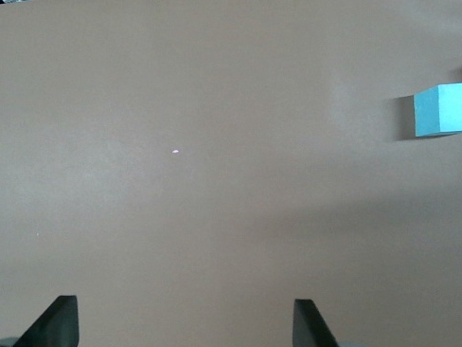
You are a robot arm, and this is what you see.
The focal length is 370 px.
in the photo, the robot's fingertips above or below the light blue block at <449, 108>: below
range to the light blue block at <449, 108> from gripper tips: 0.448 metres
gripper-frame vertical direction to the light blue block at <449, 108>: up
